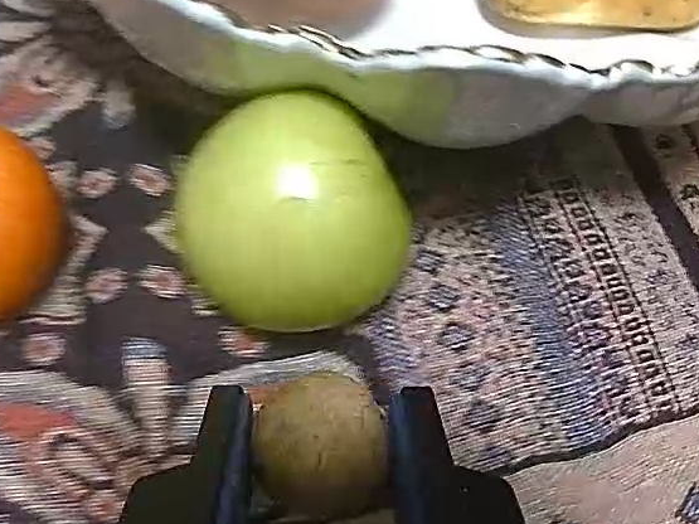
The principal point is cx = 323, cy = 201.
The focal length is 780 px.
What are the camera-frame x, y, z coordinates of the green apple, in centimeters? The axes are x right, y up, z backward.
(-0.5, 0.0, -14.1)
